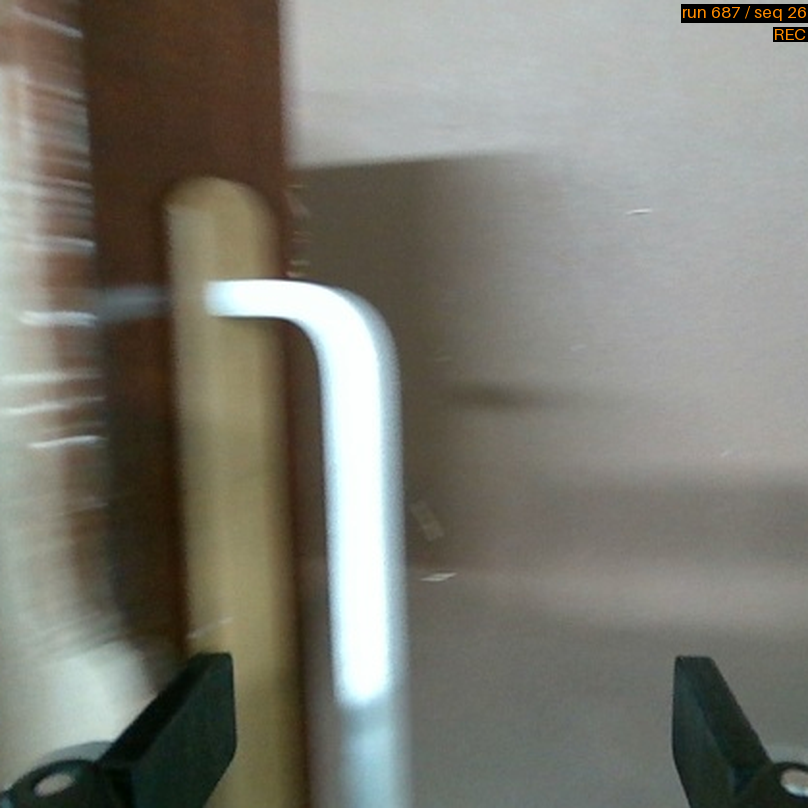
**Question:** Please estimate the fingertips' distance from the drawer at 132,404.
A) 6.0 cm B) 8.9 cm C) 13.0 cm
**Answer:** B

